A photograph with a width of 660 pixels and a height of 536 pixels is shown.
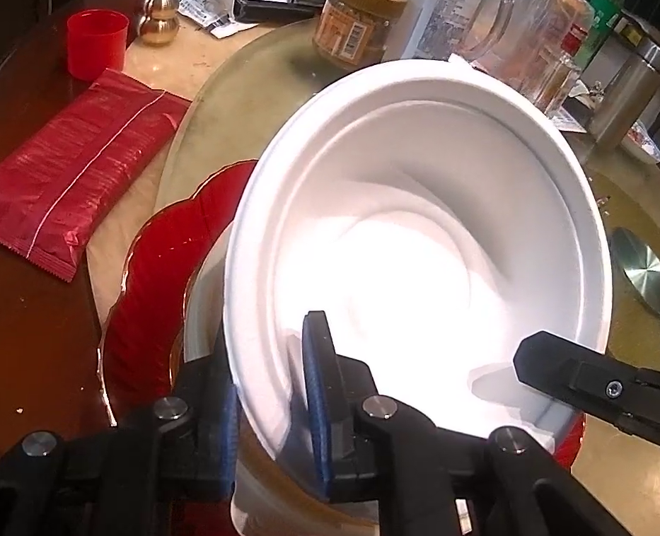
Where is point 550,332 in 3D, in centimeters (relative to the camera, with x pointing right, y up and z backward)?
(8.1, -2.5, -14.4)

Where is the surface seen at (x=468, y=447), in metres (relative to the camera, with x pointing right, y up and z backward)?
(0.028, -0.036, -0.078)

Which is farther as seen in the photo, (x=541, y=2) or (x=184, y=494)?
(x=541, y=2)

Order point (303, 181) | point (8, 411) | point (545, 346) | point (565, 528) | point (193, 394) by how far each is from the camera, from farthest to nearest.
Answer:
1. point (8, 411)
2. point (545, 346)
3. point (303, 181)
4. point (193, 394)
5. point (565, 528)

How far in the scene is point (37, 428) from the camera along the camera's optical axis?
15.5 cm

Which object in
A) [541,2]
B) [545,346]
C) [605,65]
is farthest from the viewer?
[605,65]

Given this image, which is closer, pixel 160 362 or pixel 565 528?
pixel 565 528

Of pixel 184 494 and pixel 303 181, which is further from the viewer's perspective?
pixel 303 181

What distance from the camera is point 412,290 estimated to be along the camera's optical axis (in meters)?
0.15

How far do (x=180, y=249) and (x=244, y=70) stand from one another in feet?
0.89

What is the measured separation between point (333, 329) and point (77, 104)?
0.792 ft

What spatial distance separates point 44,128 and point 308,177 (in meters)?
0.21

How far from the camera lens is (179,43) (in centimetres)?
35.7

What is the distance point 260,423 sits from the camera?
0.09m

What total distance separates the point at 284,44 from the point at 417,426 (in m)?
0.43

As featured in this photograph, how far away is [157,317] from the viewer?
0.13m

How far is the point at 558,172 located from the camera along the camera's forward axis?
0.13m

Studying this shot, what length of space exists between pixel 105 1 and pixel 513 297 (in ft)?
1.55

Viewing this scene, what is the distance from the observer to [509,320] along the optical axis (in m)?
0.15

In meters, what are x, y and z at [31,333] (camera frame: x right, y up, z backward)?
(-0.144, -0.037, -0.176)

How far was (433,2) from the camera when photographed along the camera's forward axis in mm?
299

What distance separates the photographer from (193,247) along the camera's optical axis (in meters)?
0.15

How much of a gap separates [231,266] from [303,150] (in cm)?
3.4
